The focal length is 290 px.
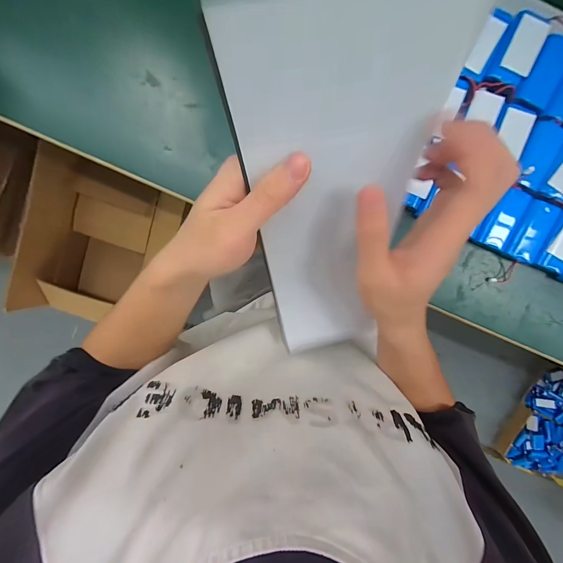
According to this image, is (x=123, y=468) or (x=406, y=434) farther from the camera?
(x=406, y=434)

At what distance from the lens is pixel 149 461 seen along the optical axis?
0.192 meters

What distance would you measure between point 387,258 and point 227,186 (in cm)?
11.3

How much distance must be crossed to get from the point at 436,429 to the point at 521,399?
1.032 metres

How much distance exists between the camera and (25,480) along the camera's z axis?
181mm

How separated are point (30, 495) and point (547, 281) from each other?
498 millimetres

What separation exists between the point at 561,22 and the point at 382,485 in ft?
1.513

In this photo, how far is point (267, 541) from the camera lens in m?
0.152

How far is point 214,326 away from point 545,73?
0.497m

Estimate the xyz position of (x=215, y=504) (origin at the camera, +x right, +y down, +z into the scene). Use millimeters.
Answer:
(-38, 130, 169)

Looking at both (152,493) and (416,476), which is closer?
(152,493)

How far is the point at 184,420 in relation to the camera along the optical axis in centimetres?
22.3

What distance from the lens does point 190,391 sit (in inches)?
9.81

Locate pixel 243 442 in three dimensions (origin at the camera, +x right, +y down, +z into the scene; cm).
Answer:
(-2.7, 11.7, 21.0)

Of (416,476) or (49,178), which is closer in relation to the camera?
(416,476)

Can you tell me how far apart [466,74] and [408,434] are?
1.179 feet

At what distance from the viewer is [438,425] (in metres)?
0.298

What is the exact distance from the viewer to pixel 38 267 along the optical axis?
74.1cm

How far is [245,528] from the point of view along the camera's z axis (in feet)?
0.519

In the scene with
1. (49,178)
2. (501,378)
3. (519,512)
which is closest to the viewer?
(519,512)

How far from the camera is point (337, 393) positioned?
0.275 m

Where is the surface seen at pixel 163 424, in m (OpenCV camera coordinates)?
(-0.087, 0.106, 0.218)

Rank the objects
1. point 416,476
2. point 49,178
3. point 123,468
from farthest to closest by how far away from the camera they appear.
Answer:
point 49,178 → point 416,476 → point 123,468
